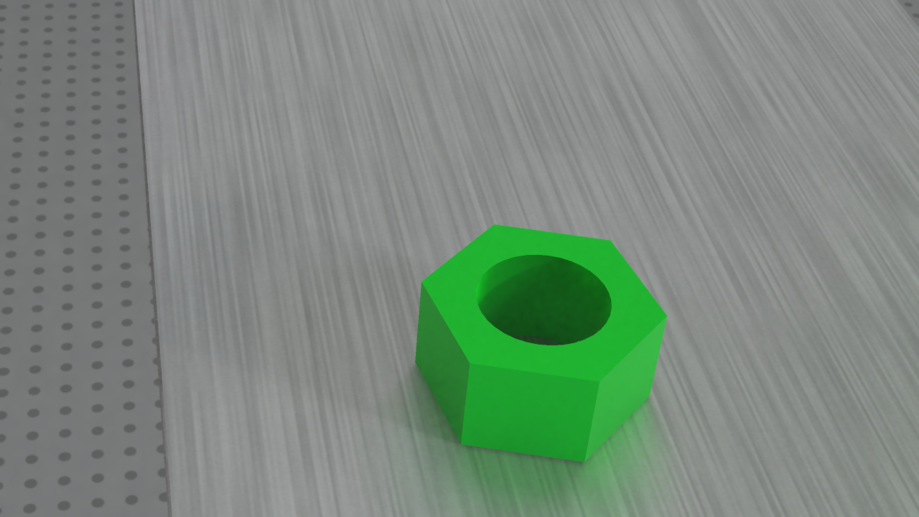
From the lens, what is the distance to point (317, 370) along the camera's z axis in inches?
11.27

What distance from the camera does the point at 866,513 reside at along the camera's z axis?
0.884 ft

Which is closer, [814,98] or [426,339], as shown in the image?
[426,339]

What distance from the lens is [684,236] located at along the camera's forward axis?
32.5 centimetres

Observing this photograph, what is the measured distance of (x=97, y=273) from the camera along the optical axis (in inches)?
88.27

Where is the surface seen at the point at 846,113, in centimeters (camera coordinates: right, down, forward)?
(9.2, -3.4, 36.6)

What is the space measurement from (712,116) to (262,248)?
115 mm

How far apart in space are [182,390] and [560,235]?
76mm

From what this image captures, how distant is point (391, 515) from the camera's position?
26.1cm

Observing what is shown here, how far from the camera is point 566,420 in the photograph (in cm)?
26.7

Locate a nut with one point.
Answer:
(531, 379)

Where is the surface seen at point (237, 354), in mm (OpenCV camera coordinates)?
(-42, 18, 288)

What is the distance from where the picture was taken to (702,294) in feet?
1.022

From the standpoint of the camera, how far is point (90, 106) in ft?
8.392

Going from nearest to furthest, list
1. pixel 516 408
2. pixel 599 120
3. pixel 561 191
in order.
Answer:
pixel 516 408
pixel 561 191
pixel 599 120

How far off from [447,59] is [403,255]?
0.245 ft

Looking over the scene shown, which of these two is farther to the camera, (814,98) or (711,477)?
(814,98)

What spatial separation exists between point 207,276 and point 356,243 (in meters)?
0.032
